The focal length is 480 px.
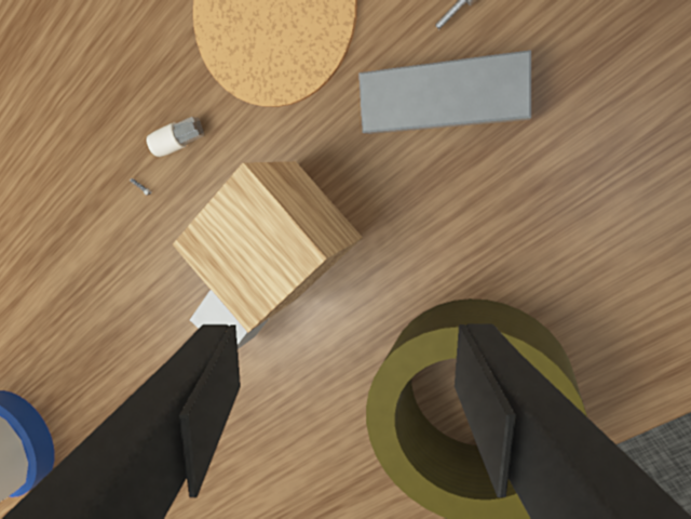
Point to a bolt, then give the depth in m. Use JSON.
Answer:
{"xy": [141, 187], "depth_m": 0.321}

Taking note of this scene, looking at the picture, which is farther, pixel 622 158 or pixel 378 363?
pixel 378 363

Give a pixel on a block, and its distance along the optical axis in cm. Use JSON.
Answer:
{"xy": [447, 93], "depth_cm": 23.6}

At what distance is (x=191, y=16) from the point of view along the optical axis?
0.289 metres

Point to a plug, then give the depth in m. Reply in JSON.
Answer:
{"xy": [175, 136], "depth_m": 0.294}

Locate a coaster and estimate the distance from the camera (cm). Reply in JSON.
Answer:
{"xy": [273, 45], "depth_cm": 27.2}

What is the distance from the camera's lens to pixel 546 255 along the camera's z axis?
9.94 inches

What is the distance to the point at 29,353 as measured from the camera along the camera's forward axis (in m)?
0.393

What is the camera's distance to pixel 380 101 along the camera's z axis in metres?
0.247

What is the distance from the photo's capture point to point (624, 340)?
0.816ft

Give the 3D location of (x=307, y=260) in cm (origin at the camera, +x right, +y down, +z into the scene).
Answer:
(-1.8, 0.0, 22.9)

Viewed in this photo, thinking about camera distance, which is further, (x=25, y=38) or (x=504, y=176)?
(x=25, y=38)

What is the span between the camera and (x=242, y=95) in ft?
0.933

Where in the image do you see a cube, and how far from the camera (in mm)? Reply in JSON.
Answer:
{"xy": [265, 239], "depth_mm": 234}

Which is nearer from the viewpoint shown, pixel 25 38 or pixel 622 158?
pixel 622 158

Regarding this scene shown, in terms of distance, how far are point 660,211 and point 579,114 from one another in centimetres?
6.1

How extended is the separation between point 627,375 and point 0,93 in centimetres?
44.8

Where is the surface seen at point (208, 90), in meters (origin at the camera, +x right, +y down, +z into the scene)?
(-0.084, -0.104, 0.295)

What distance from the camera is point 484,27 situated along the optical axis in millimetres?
240

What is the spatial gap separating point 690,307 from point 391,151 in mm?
171

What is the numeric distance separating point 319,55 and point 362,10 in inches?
1.28

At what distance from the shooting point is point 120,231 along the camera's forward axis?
0.339 meters
